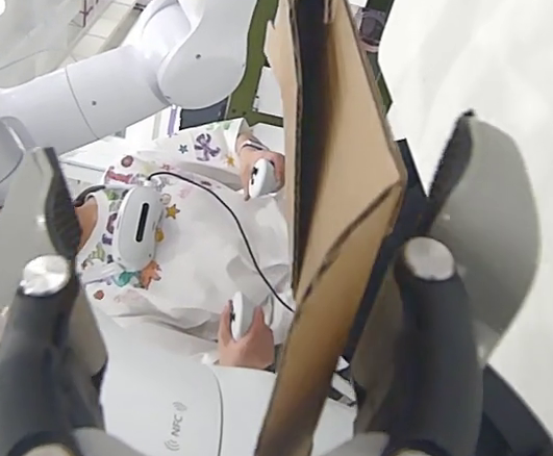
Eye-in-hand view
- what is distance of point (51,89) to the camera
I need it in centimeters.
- Approximately 50.3 cm
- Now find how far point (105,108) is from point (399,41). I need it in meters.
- Approximately 0.379 m
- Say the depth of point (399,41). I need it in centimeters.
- Approximately 61.7 cm
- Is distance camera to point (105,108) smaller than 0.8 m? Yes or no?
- Yes
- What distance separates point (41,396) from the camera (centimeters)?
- Approximately 7.2 cm
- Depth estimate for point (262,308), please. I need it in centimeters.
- Approximately 93.4 cm
